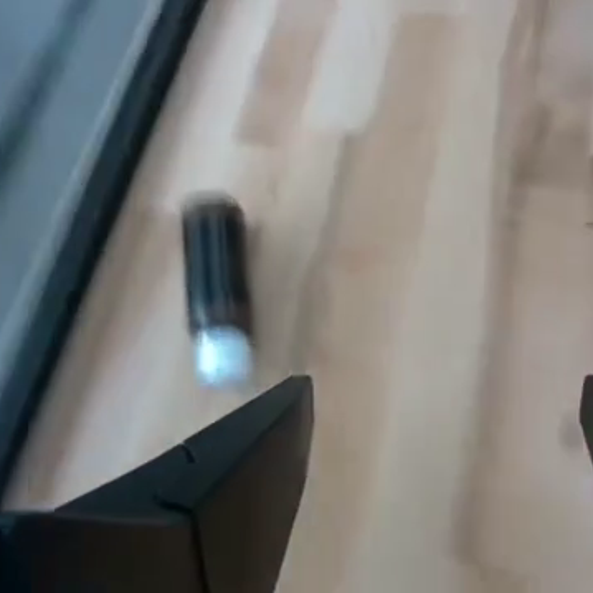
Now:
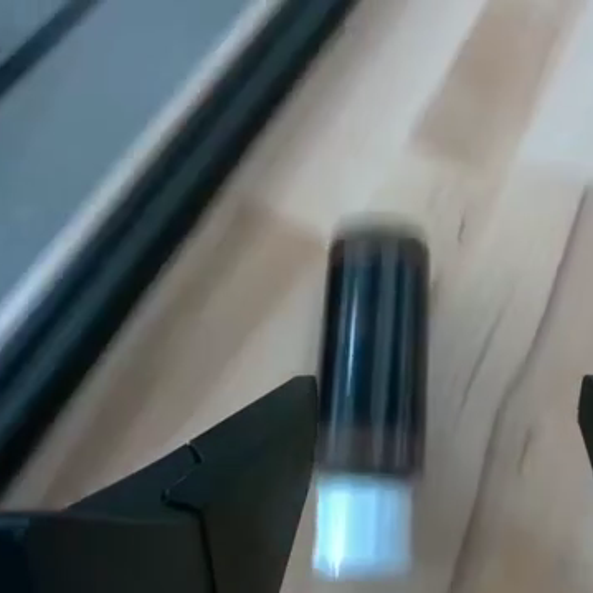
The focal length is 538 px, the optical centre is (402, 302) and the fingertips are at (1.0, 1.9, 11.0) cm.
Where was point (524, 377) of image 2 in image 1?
[322, 262]
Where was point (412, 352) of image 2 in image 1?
[234, 265]
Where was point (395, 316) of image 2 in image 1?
[219, 249]
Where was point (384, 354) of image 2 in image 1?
[215, 270]
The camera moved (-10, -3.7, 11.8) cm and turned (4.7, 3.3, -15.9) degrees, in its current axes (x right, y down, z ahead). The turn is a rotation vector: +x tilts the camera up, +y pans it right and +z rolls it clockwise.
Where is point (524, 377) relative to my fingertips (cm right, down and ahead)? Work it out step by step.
Same point in image 1: (322, 262)
Lens distortion: small
Corrected for the turn = (322, 262) rotated by (-4.7, -3.3, 15.9) degrees = (299, 281)
Shift in x = 299 - 524 = -225 px
Pixels from centre = 299 - 402 = -103 px
Depth = (focal length * move right - pixels from centre * move ahead) / shift = (538 * (-10) - (-103) * 11.8) / (-225) = (-5380 - (-1215.4)) / (-225) = -4164.6 / (-225) = 18.5 cm
Right of the camera = (x - centre x) * depth / focal length = (524 - 402) * 18.5 / 538 = 4.2 cm
Down from the camera = (y - centre y) * depth / focal length = (377 - 302) * 18.5 / 538 = 2.6 cm
Offset = (right, down, depth) - fingertips = (4.2, 2.6, 18.5) - (1.0, 1.9, 11.0) = (3.2, 0.7, 7.5) cm
Between the fingers? no
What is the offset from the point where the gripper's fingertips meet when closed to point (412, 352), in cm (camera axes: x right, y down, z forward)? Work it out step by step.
Same point in image 1: (234, 265)
Lens distortion: small
Corrected for the turn = (234, 265) rotated by (-4.7, -3.3, 15.9) degrees = (212, 259)
Shift in x = 212 - 412 = -200 px
Pixels from centre = 212 - 402 = -190 px
Depth = (focal length * move right - pixels from centre * move ahead) / shift = (538 * (-10) - (-190) * 11.8) / (-200) = (-5380 - (-2242)) / (-200) = -3138 / (-200) = 15.7 cm
Right of the camera = (x - centre x) * depth / focal length = (412 - 402) * 15.7 / 538 = 0.3 cm
Down from the camera = (y - centre y) * depth / focal length = (352 - 302) * 15.7 / 538 = 1.5 cm
Offset = (right, down, depth) - fingertips = (0.3, 1.5, 15.7) - (1.0, 1.9, 11.0) = (-0.7, -0.4, 4.7) cm
Between the fingers? no
